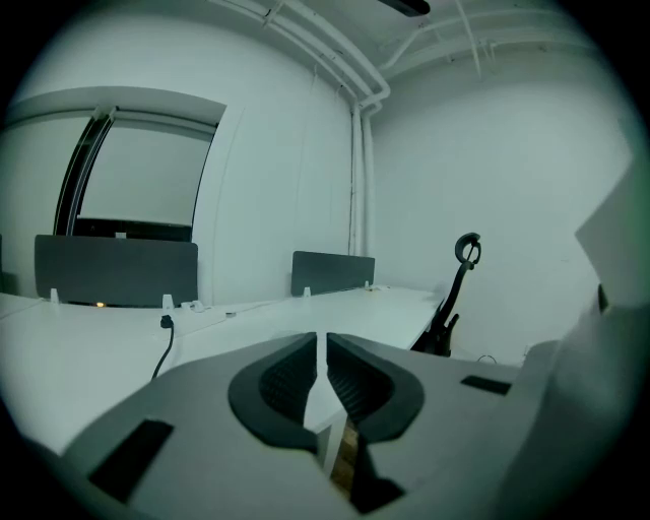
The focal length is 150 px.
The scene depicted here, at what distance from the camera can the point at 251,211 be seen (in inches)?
28.03

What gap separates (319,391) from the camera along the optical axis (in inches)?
8.26

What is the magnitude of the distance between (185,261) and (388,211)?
59.38 inches

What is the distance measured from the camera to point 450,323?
27.74 inches

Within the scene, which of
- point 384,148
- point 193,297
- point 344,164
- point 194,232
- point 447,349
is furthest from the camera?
point 384,148

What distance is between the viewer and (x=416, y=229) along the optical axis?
46.76 inches

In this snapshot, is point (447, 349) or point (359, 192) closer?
point (447, 349)

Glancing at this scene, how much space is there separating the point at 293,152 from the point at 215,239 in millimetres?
703

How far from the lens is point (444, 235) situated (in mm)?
1043

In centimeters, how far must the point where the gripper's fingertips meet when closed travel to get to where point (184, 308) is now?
51.5

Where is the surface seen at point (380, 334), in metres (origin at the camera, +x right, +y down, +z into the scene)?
(0.171, 0.232, 0.427)

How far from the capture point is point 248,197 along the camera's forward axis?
27.38 inches

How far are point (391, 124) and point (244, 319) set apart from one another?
7.107 feet

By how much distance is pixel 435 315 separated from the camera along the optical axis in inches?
25.74

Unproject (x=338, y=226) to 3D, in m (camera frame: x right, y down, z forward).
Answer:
(0.110, -0.249, 1.168)

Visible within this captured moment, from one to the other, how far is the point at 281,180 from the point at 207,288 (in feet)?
2.272

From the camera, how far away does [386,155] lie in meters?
1.361

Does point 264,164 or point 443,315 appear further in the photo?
point 264,164

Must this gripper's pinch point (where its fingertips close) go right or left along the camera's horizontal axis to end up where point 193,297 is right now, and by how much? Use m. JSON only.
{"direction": "left", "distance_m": 0.510}

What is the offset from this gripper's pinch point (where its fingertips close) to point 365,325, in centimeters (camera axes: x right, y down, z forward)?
(13.2, 17.6, 38.6)

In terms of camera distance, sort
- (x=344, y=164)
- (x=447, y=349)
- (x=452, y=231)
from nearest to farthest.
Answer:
1. (x=447, y=349)
2. (x=452, y=231)
3. (x=344, y=164)

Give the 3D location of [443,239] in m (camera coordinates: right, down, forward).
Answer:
(0.954, -0.160, 1.048)

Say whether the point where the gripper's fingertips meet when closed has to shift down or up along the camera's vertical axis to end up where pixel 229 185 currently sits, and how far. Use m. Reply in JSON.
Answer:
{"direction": "up", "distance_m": 0.407}

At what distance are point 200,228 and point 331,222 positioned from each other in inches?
32.43

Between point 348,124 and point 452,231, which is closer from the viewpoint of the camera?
point 452,231

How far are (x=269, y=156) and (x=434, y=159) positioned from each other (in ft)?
4.482

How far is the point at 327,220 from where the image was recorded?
3.546 feet
